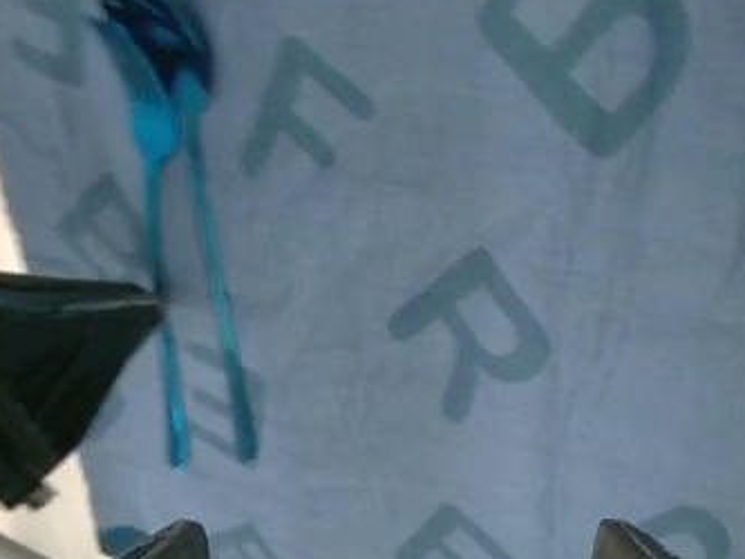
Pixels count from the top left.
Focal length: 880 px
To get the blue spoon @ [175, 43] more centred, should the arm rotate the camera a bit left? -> yes
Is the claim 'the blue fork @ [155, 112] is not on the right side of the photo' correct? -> yes
